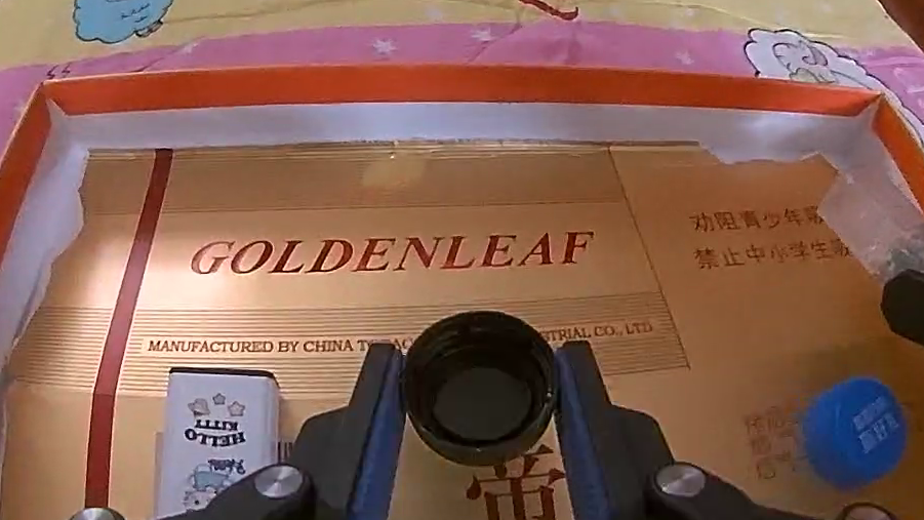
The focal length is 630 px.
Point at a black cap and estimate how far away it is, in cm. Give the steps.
Position in the image: (481, 396)
Endpoints: (479, 311), (479, 466)
Apparent span = 466 − 311 = 155 px
Actual span ≈ 3.1 cm
Distance from the camera = focal length × actual span / apparent span = 630 × 3.1 / 155 = 12.6 cm
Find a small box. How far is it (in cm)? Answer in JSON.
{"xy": [219, 442], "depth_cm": 11.7}
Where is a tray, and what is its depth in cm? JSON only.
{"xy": [448, 90], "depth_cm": 18.6}
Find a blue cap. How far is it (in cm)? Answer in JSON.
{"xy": [853, 429], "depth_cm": 13.5}
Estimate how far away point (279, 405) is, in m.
0.138
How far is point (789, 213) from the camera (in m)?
0.200
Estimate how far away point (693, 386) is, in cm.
15.4
